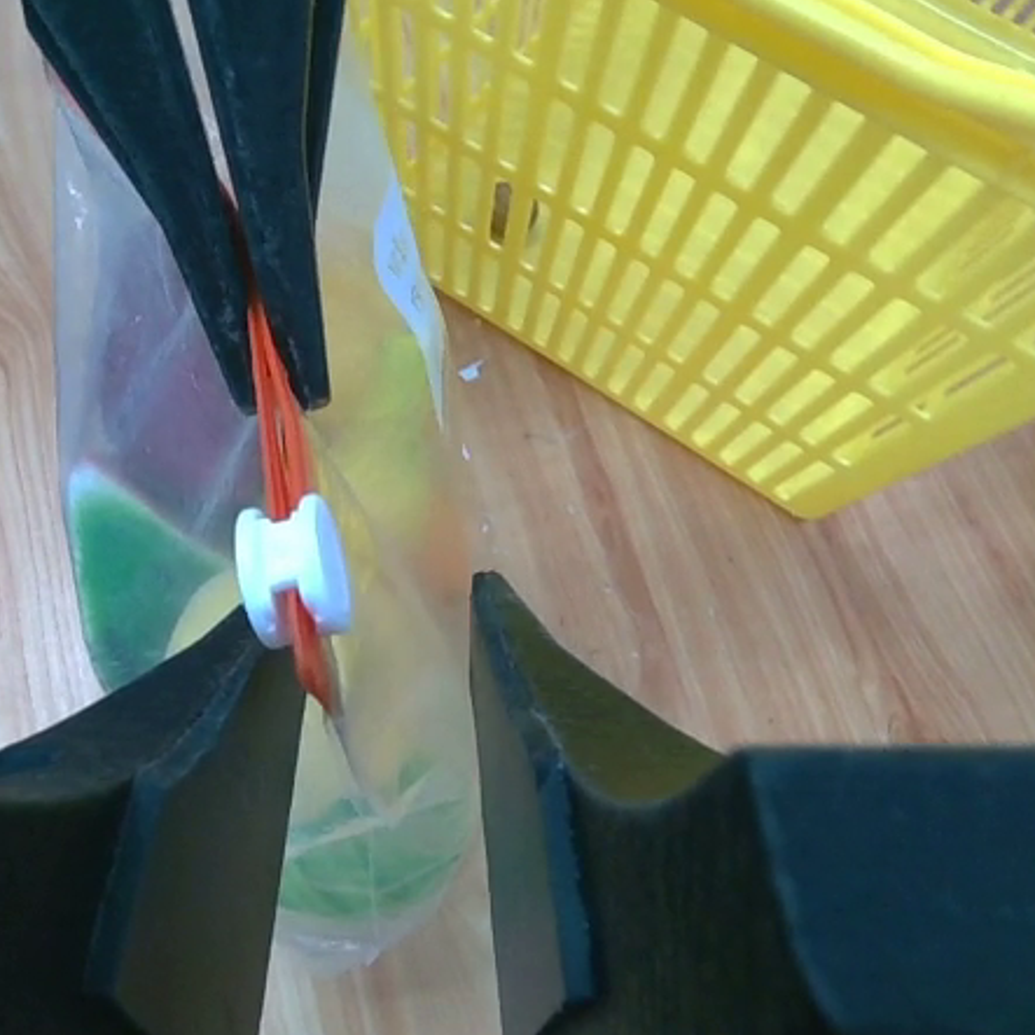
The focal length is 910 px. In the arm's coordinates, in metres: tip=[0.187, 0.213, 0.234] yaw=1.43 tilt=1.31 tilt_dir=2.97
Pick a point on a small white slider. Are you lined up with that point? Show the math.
Small white slider: pixel (290, 552)
Spot straight below the gripper: (332, 771)
Error right in the image ≈ -0.015 m
Error up in the image ≈ -0.007 m (measured in the arm's xy plane; from this camera angle, the point appears above the landing spot)
Image right, in the arm's axes = (cos(yaw), sin(yaw)) = (cos(1.43), sin(1.43)) = (0.140, 0.990)
Image up, in the arm's axes = (-sin(yaw), cos(yaw)) = (-0.990, 0.140)
Move = error right * image right + error up * image up = -0.015 * (0.140, 0.990) + (-0.007) * (-0.990, 0.140) = (0.005, -0.016) m
Goal = tip + move = (0.187, 0.213) + (0.005, -0.016) = (0.192, 0.197) m
Length of the move = sqrt(0.005^2 + (-0.016)^2) = 0.017 m
Lined up (within 0.02 m)? 0.017 < 0.02, so yes
